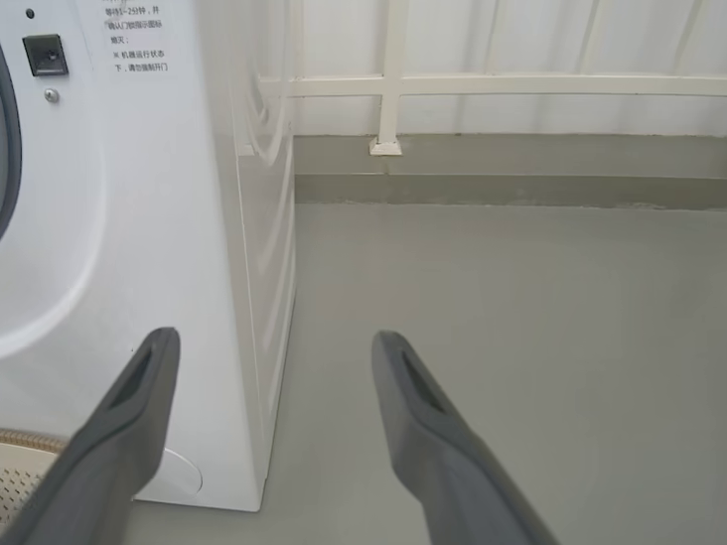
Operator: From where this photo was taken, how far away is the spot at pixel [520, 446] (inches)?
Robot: Around 23.8 inches
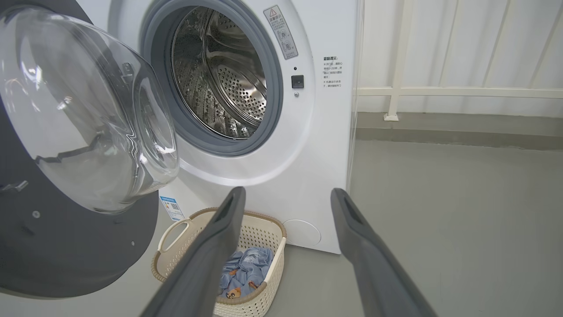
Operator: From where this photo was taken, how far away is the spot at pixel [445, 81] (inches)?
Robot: Around 40.5 inches
